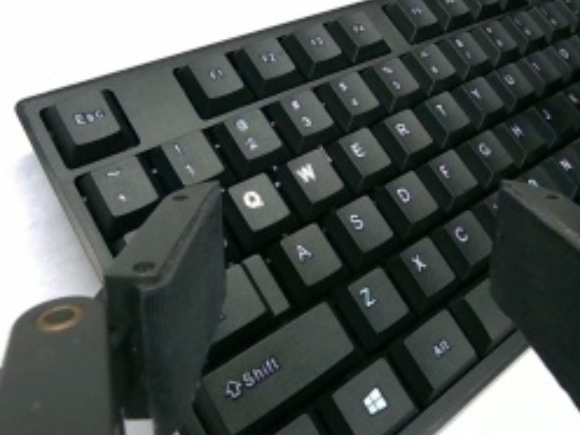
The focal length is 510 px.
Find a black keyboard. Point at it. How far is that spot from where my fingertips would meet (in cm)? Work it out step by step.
Where the fingertips would meet: at (361, 216), depth ≈ 11.4 cm
Black keyboard: at (361, 115), depth ≈ 16.1 cm
Ahead = object depth - fingertip depth = 16.1 - 11.4 = 4.7 cm
Right of the fingertips ≈ 0.4 cm
Down from the fingertips ≈ -2.9 cm
Distance = sqrt(ahead^2 + right^2 + down^2) = sqrt(4.7^2 + 0.4^2 + (-2.9)^2) = 5.5 cm
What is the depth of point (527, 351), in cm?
16.2
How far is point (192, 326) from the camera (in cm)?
7.9
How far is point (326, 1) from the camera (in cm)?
21.4
